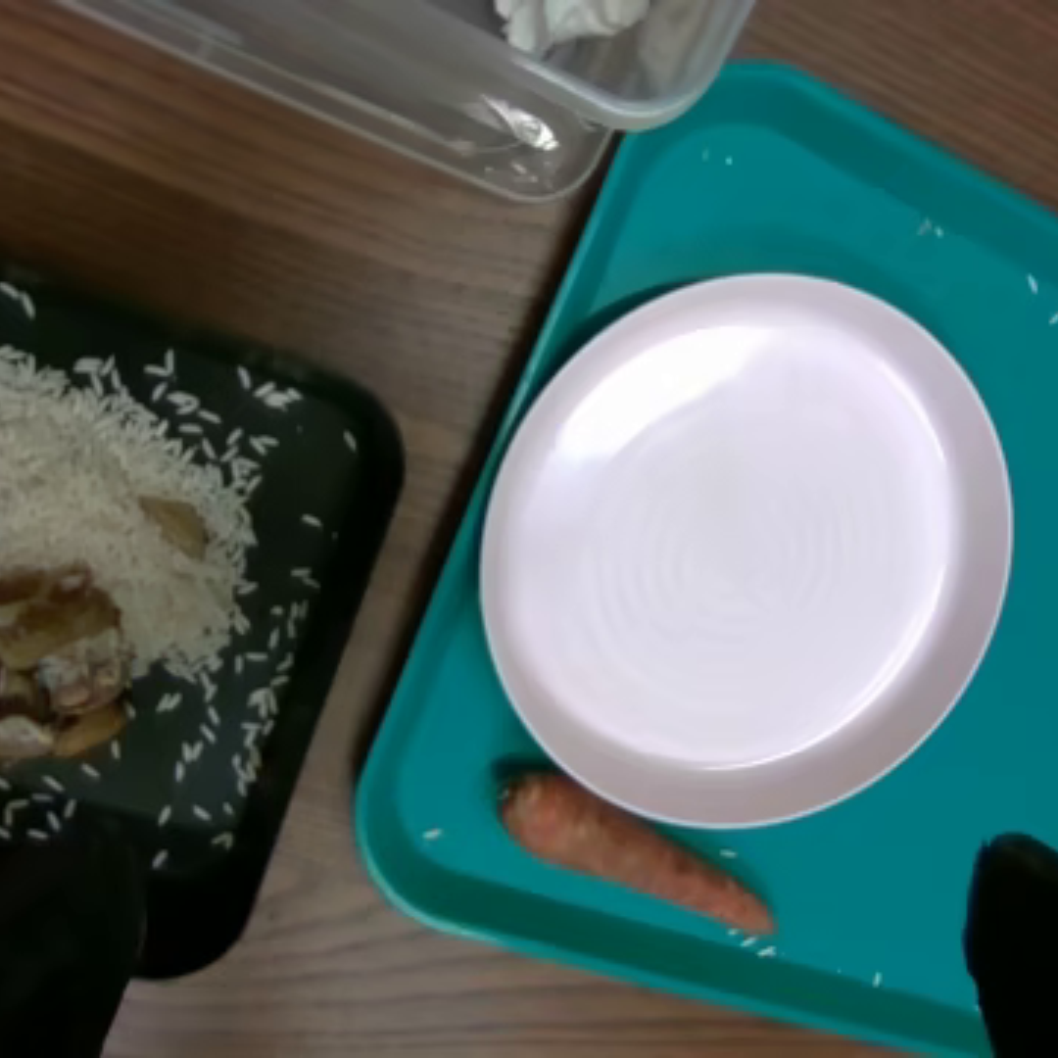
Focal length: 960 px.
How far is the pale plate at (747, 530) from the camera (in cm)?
33.2
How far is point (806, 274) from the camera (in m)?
0.319
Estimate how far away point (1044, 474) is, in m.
0.354
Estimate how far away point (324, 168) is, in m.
0.284
